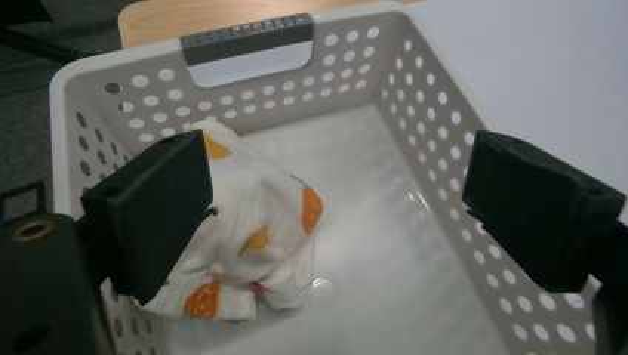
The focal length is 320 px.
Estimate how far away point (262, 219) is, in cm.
16.0
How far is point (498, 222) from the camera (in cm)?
8.6
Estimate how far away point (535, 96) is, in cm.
29.0
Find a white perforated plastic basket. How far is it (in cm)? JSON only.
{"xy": [365, 119], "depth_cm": 26.4}
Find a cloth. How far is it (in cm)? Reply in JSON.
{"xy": [248, 256], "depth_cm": 15.8}
